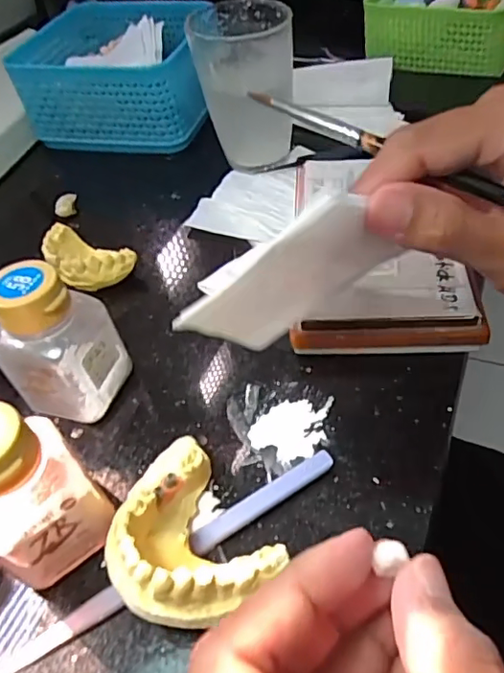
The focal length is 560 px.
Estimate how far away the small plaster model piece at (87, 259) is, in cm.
32.8
